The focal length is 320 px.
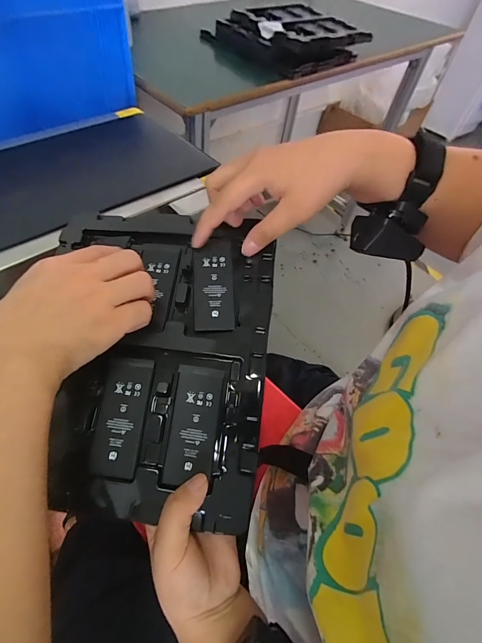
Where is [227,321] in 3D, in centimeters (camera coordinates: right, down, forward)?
(-1.5, 0.3, 28.9)

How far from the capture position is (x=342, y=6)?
1.245 m

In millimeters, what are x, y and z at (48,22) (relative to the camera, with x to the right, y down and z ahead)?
(-303, -459, 502)

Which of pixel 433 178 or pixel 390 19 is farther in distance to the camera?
pixel 390 19

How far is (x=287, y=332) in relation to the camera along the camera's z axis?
1.207m

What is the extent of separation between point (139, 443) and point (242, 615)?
0.142 meters

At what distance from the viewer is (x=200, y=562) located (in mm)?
214

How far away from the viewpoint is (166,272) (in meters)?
0.311

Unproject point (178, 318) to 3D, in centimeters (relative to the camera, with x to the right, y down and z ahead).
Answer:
(-6.1, -0.1, 29.5)

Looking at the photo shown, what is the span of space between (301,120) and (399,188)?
1.810m

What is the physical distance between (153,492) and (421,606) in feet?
0.563

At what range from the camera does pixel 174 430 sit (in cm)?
25.0

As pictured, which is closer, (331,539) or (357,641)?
(357,641)

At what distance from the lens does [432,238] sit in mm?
337

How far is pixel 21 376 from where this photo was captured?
0.566 feet

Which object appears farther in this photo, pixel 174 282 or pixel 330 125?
pixel 330 125

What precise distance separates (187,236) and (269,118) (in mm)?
1495

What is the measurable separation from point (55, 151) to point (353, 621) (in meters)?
0.607

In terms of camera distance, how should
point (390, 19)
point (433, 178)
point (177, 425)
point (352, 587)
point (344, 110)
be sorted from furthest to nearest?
point (344, 110)
point (390, 19)
point (433, 178)
point (177, 425)
point (352, 587)

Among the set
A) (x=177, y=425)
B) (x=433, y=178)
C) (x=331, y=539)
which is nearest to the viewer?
(x=331, y=539)

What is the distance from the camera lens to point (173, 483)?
23.7 centimetres

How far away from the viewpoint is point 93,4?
0.522m

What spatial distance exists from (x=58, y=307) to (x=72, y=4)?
0.588 m
